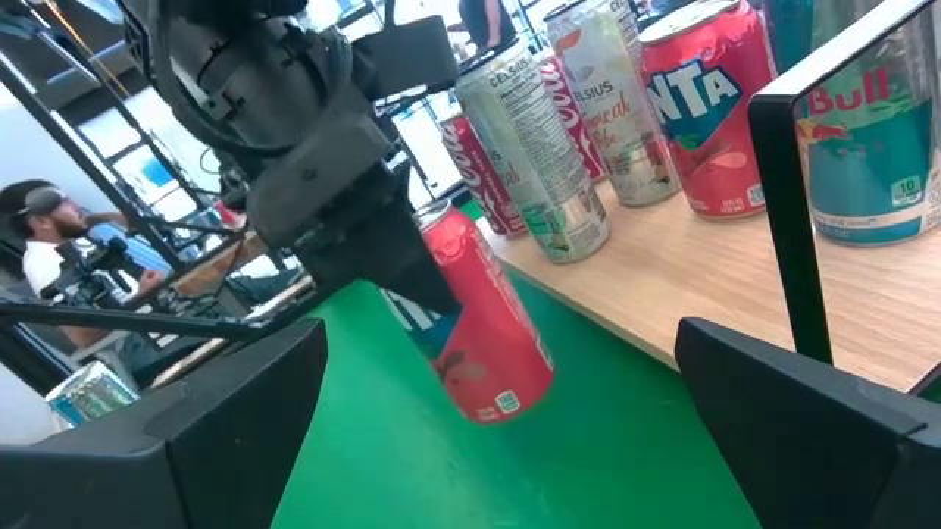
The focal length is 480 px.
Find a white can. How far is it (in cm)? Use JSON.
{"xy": [505, 97], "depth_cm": 29.6}
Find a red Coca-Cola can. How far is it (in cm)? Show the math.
Pixel: (459, 137)
Endpoints: (447, 117), (512, 234)
Size in the image = √((512 - 447)² + (234 - 117)²) = 134 px
Actual size ≈ 11.9 cm
Depth = focal length × actual size / size in the image = 480 × 11.9 / 134 = 42.6 cm
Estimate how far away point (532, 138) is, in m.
0.31
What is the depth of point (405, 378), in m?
0.43
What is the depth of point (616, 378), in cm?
30.7
